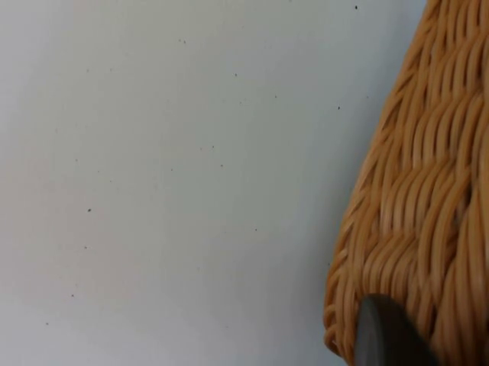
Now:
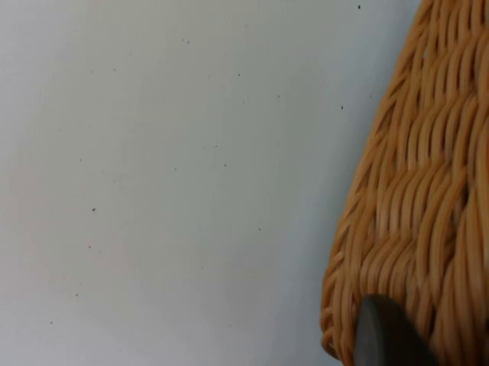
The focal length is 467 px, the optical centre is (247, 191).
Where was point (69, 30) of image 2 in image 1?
[64, 29]
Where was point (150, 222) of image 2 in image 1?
[147, 223]
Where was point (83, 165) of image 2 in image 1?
[79, 166]
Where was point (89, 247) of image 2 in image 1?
[85, 248]
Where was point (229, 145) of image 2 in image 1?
[226, 145]
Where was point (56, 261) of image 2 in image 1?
[50, 263]
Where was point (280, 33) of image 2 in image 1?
[278, 34]
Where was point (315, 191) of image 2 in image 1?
[312, 191]
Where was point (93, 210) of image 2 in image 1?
[89, 211]
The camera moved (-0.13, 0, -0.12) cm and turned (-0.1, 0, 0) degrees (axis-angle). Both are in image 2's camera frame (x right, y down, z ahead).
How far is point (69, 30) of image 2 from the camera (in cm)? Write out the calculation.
In image 1: (64, 29)
Lens distortion: small
Corrected for the turn = (64, 29) rotated by (0.1, 0, 0) degrees = (64, 28)
Shift in x = 64 − 69 = -5 px, too small to triangulate
Depth by eye ≈ 18.7 cm
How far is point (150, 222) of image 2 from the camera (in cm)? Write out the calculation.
In image 1: (147, 223)
Lens distortion: small
Corrected for the turn = (147, 223) rotated by (0.1, 0, 0) degrees = (147, 222)
Shift in x = 147 − 150 = -3 px, too small to triangulate
Depth by eye ≈ 20.3 cm
